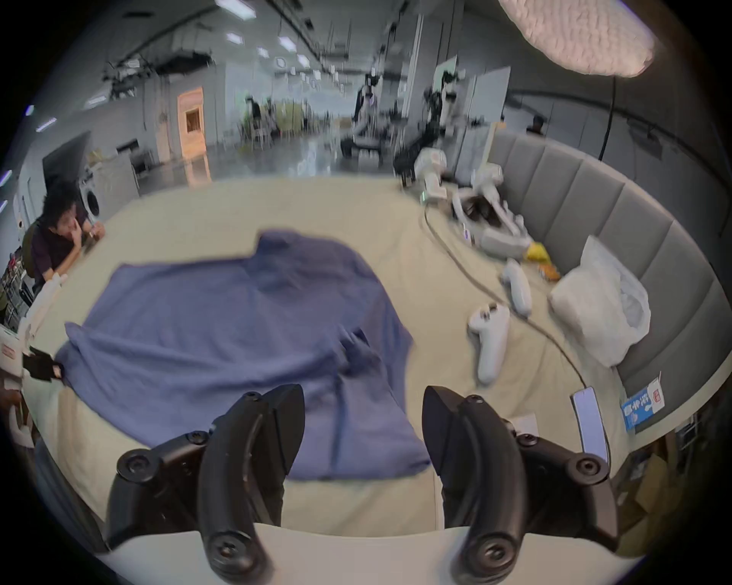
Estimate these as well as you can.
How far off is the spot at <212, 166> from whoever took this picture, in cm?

About 299.9 cm

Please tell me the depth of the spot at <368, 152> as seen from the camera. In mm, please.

About 2889 mm

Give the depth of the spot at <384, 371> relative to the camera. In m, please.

About 0.250 m

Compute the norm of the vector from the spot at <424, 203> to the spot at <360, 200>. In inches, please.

About 8.5 in

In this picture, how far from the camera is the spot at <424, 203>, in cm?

About 66.2 cm

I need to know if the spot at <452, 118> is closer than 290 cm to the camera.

Yep

